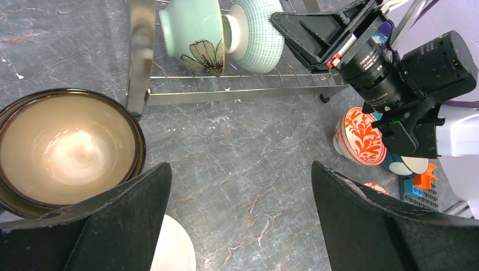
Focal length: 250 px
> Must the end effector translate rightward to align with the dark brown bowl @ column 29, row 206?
no
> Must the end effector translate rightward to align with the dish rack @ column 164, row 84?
no
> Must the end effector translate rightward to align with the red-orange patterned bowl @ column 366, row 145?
yes
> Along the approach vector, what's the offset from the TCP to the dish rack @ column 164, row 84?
209 millimeters
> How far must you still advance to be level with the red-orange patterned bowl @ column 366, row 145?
217 millimeters
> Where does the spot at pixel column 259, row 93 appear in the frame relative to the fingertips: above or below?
above
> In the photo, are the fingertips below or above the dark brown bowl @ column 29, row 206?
above
